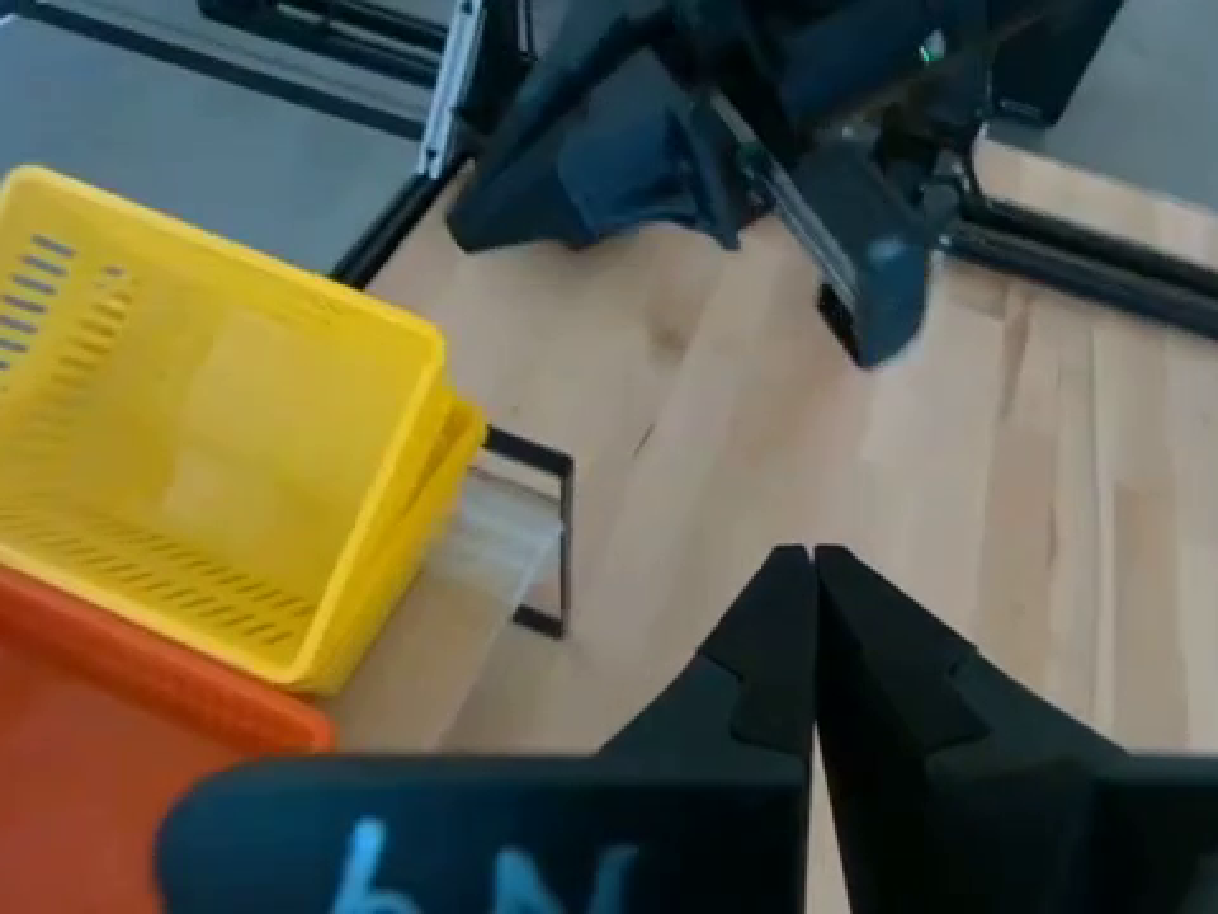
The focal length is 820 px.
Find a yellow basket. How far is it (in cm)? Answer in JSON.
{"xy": [194, 432], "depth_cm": 31.6}
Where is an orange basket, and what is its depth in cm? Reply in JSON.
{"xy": [74, 719], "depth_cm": 26.3}
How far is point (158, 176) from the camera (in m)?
1.726
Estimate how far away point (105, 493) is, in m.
0.299
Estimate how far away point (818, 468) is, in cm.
56.6
